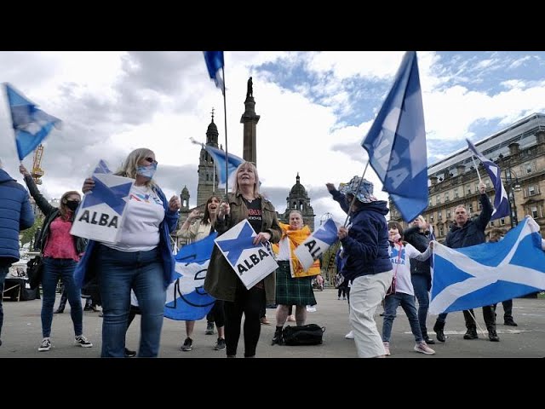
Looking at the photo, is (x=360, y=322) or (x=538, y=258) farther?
(x=538, y=258)

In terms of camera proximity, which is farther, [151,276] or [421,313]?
[421,313]

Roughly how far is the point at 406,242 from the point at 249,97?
151 feet

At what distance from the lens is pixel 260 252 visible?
3947 mm

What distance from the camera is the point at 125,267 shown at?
334 cm

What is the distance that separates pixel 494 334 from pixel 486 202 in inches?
85.5

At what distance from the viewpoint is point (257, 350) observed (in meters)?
5.48

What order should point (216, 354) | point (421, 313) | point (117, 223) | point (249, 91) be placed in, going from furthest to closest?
point (249, 91) > point (421, 313) > point (216, 354) > point (117, 223)

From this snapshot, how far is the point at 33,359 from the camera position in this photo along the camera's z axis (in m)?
2.21

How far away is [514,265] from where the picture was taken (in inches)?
245

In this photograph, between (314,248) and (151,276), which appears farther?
(314,248)

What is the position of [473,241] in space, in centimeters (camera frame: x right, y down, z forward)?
(356, 65, 699)

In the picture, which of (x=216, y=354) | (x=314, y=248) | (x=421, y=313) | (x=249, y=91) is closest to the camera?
(x=314, y=248)

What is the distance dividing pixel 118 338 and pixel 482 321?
8.89 meters

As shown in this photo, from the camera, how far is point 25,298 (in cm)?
1520

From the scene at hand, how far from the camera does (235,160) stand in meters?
7.18

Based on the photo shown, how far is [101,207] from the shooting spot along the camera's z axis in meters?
3.35

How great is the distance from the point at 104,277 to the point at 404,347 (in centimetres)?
454

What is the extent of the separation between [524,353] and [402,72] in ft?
14.2

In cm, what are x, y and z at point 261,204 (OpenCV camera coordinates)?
(-11, 0, 426)

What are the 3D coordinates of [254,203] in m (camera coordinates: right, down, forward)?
(-0.20, -0.01, 4.25)

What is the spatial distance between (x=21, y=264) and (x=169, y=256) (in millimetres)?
29390

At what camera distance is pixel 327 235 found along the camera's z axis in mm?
4059
